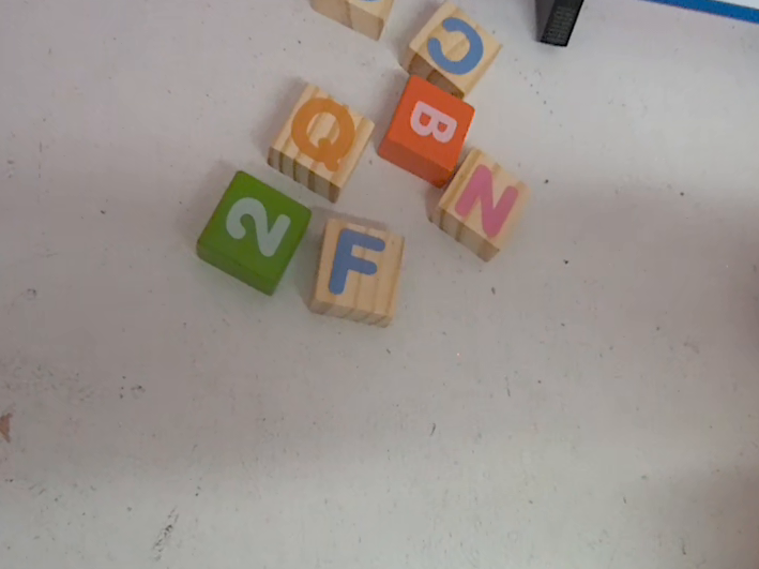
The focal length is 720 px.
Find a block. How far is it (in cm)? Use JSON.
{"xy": [258, 222], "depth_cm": 25.2}
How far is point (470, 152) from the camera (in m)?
0.285
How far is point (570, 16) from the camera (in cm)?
31.3
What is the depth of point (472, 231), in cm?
27.9
